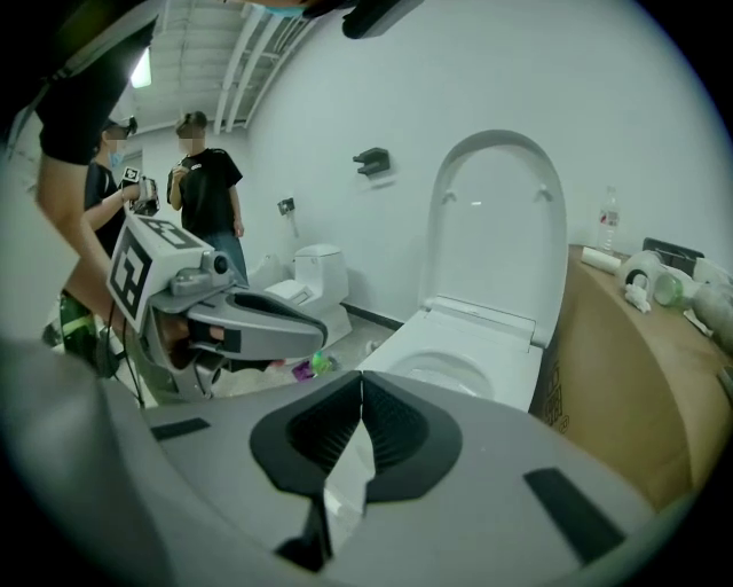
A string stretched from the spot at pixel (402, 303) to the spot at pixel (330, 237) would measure 74.0 centimetres.
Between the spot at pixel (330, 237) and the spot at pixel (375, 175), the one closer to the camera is the spot at pixel (375, 175).
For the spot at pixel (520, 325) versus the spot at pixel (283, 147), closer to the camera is the spot at pixel (520, 325).
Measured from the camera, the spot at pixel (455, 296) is 49.2 centimetres away.
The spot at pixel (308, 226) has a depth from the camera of 144.0 centimetres.
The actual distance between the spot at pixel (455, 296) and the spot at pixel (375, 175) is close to 74.2 centimetres.
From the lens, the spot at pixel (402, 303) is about 105.3 centimetres away.
